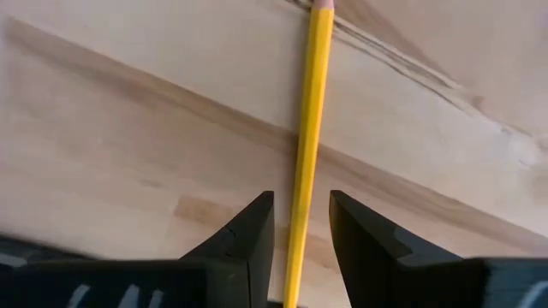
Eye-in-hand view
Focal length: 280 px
* **required vertical end effector shift to the yellow pencil at column 306, row 129, wrist frame:** 2.7 centimeters up
* **forward gap from the gripper tips along the gripper's axis to the yellow pencil at column 306, row 129:** 0.9 centimeters
